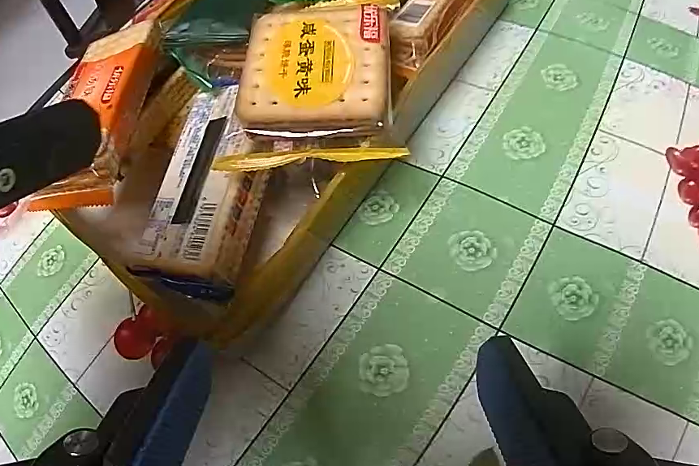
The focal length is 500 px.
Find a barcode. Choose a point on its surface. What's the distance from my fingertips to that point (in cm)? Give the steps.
Where the fingertips would meet: pixel (344, 349), depth ≈ 12.9 cm
Barcode: pixel (207, 212), depth ≈ 21.4 cm
Ahead = object depth - fingertip depth = 21.4 - 12.9 = 8.5 cm
Right of the fingertips ≈ -5.9 cm
Down from the fingertips ≈ -3.6 cm
Total distance = √(ahead² + right² + down²) = √(8.5² + (-5.9)² + (-3.6)²) = 11.0 cm
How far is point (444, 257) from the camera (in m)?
0.21
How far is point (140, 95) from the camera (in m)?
0.24
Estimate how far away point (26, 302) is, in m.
0.25
